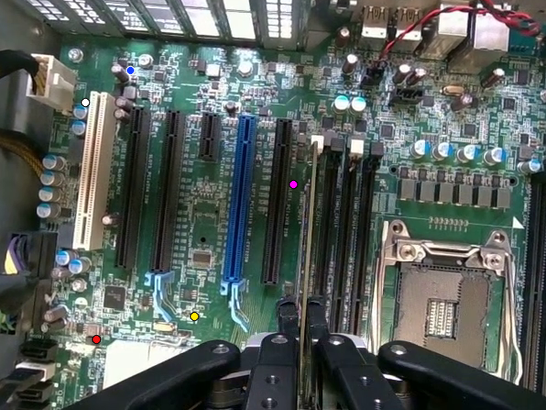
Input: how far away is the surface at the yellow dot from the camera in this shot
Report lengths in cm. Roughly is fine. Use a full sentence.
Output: The scene depth at the surface at the yellow dot is 20 cm.
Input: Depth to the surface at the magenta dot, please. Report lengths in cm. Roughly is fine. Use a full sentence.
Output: The scene depth at the surface at the magenta dot is 20 cm.
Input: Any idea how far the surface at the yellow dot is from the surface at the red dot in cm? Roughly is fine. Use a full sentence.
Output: The vector from the surface at the yellow dot to the surface at the red dot has a length of 6 cm.
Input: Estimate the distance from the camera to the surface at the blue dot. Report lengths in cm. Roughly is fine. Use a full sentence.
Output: The distance between the lens and the surface at the blue dot is 21 cm.
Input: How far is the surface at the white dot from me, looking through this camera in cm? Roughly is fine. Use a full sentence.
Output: By my estimate, the surface at the white dot is 21 cm from the camera.
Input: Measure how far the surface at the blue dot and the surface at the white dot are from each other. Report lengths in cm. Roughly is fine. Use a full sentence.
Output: The 3D distance between the surface at the blue dot and the surface at the white dot comes to 3 cm.
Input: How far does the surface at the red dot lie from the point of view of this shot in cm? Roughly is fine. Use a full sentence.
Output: The surface at the red dot lies at roughly 20 cm from the camera.
